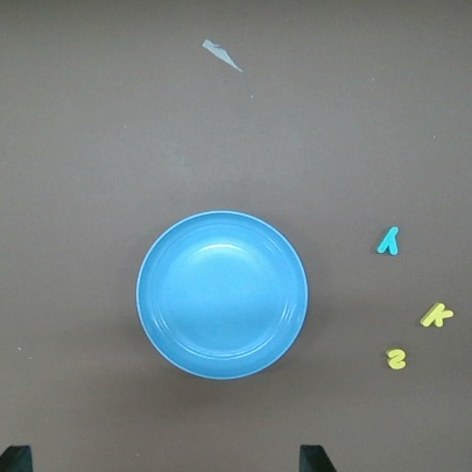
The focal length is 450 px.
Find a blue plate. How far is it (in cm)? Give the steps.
Pixel: (222, 280)
Opposite edges: (136, 295), (307, 295)
Size in pixels = 307 - 136 = 171 px
Actual size ≈ 19.7 cm
Depth = focal length · actual size / size in pixels = 450 · 19.7 / 171 = 51.8 cm
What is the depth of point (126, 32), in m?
0.514
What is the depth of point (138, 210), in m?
0.540
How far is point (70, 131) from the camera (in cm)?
53.1
